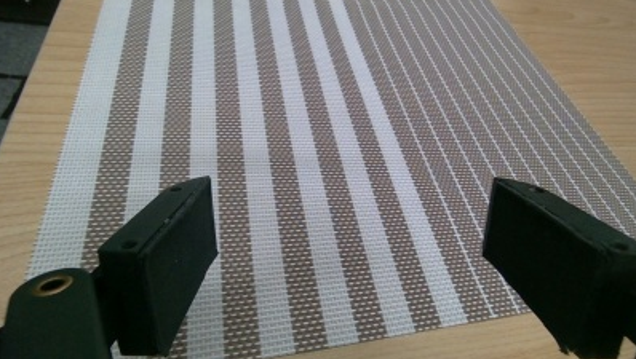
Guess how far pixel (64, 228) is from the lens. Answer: 0.123 metres
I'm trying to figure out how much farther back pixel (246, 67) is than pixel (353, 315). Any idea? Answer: 0.063 metres
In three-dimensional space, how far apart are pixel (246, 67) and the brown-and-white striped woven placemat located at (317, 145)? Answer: 0.063 metres
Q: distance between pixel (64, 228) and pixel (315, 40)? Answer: 0.166 metres
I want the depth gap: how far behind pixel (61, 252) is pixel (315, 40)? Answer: 0.099 metres
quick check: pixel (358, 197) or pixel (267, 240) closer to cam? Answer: pixel (267, 240)
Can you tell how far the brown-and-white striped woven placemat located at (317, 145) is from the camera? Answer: 0.168 metres
